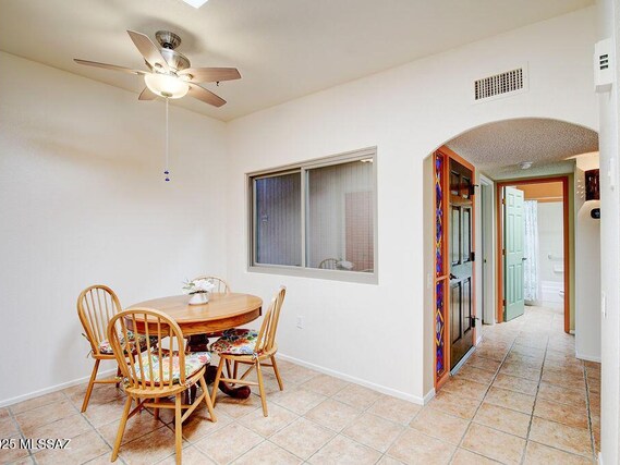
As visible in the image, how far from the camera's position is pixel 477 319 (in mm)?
3874

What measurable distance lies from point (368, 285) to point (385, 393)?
2.94 ft

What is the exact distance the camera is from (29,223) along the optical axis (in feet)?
8.82

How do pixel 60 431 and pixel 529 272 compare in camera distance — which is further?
pixel 529 272

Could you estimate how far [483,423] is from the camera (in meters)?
2.19

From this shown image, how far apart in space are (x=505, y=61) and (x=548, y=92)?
1.20ft

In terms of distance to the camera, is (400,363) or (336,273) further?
(336,273)

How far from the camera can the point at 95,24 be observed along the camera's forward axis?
218cm

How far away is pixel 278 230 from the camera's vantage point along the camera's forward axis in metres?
3.71

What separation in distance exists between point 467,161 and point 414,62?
157cm

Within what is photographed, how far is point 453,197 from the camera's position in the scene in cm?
313

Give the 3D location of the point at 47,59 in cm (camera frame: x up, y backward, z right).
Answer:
(140, -266, -211)

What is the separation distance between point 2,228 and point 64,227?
0.39 metres

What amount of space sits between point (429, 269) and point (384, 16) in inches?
72.1

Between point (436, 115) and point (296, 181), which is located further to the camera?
point (296, 181)

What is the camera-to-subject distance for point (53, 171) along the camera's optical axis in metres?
2.81

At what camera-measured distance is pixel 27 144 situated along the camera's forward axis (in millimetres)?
2678

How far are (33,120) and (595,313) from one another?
566 cm

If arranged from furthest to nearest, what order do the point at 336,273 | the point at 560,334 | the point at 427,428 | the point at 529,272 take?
the point at 529,272, the point at 560,334, the point at 336,273, the point at 427,428

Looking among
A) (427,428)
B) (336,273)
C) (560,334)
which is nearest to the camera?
(427,428)

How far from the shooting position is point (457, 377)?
296 cm

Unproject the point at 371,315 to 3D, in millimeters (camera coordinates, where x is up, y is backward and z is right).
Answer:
(-719, -2751, 535)

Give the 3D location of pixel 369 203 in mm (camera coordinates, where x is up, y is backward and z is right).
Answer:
(266, -2876, 549)
